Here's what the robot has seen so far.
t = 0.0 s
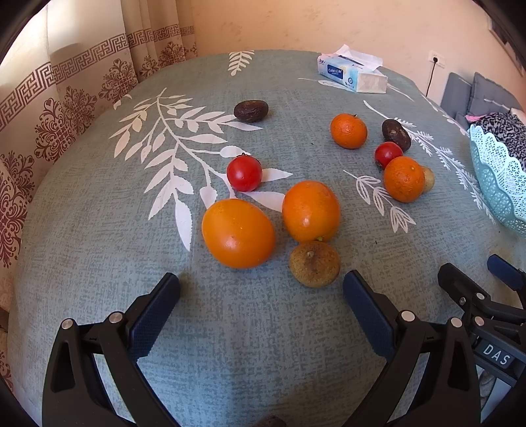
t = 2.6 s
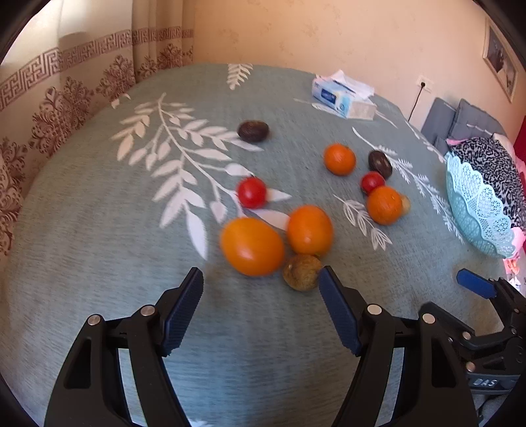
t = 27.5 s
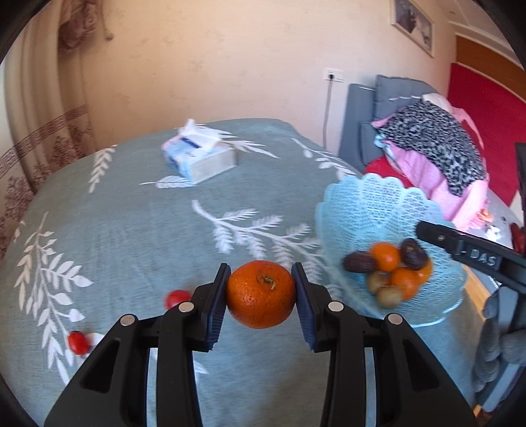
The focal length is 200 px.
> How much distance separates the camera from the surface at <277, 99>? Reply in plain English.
The camera's distance to the surface at <277, 99> comes out to 109.1 centimetres.
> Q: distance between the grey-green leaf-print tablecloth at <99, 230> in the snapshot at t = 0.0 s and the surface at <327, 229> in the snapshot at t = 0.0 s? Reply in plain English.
The estimated distance from the surface at <327, 229> in the snapshot at t = 0.0 s to the grey-green leaf-print tablecloth at <99, 230> in the snapshot at t = 0.0 s is 17.7 centimetres.
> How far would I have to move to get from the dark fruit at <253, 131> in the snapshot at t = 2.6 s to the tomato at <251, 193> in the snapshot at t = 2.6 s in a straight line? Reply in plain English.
A straight line from the dark fruit at <253, 131> in the snapshot at t = 2.6 s to the tomato at <251, 193> in the snapshot at t = 2.6 s would be 10.4 centimetres long.
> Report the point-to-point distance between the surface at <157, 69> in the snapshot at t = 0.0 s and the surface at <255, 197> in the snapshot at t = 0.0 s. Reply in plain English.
The real-world distance between the surface at <157, 69> in the snapshot at t = 0.0 s and the surface at <255, 197> in the snapshot at t = 0.0 s is approximately 62.7 centimetres.
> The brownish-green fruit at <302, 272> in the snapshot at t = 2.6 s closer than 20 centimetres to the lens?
Yes.
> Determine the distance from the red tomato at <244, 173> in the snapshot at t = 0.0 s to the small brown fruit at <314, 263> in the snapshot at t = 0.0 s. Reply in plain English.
From the red tomato at <244, 173> in the snapshot at t = 0.0 s to the small brown fruit at <314, 263> in the snapshot at t = 0.0 s it is 7.9 centimetres.
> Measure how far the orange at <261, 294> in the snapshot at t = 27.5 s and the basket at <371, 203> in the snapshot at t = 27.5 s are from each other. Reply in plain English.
The orange at <261, 294> in the snapshot at t = 27.5 s and the basket at <371, 203> in the snapshot at t = 27.5 s sit about 24.4 centimetres from each other.
